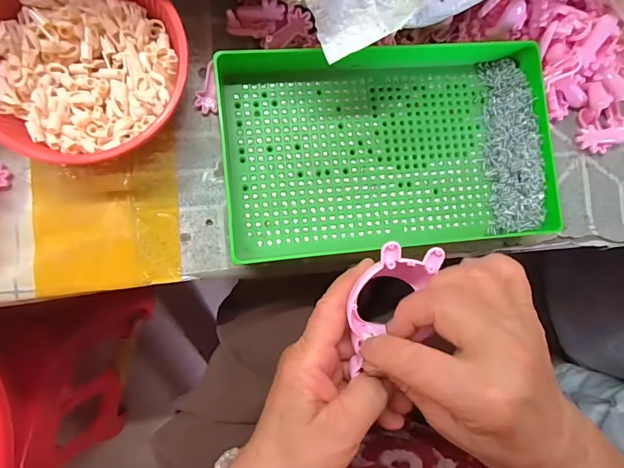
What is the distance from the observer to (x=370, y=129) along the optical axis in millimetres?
312

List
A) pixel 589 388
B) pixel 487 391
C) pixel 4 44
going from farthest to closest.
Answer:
pixel 589 388, pixel 4 44, pixel 487 391

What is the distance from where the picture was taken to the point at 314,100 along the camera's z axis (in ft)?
1.017

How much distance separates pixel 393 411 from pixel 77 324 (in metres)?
0.630

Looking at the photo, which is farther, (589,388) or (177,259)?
(589,388)

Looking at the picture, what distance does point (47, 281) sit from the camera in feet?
0.929

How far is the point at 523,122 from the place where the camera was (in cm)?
31.1

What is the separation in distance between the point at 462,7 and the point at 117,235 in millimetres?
299

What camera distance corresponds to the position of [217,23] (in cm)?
31.3

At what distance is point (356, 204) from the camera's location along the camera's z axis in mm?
308

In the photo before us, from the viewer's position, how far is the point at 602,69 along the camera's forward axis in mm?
323

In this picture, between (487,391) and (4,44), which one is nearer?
(487,391)

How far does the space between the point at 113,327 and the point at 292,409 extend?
69.7cm

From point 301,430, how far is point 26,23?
1.028ft

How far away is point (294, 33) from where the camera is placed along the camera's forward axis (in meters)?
0.301

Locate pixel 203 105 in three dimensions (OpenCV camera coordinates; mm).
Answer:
(-83, -98, 307)

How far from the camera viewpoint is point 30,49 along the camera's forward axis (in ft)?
0.897

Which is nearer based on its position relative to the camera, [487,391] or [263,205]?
[487,391]

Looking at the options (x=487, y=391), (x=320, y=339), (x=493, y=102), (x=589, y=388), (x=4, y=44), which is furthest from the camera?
(x=589, y=388)

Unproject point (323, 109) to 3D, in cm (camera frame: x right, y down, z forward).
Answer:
(0.9, -9.6, 31.0)

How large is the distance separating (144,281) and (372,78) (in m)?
0.231

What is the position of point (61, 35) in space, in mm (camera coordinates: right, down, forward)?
(-171, -135, 274)

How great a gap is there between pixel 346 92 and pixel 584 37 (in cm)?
19.2
